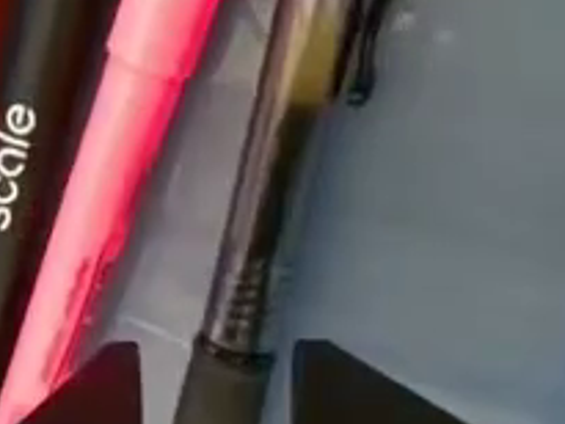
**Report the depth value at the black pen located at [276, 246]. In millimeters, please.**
I'd say 105 millimeters.

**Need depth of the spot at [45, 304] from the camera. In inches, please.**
Approximately 4.4 inches.

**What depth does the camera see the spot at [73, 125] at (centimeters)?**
11.1 centimeters or so.

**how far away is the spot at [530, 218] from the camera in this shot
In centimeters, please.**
I'd say 10.5 centimeters.

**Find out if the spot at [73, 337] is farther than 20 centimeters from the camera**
no

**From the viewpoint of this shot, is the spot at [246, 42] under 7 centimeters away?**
no

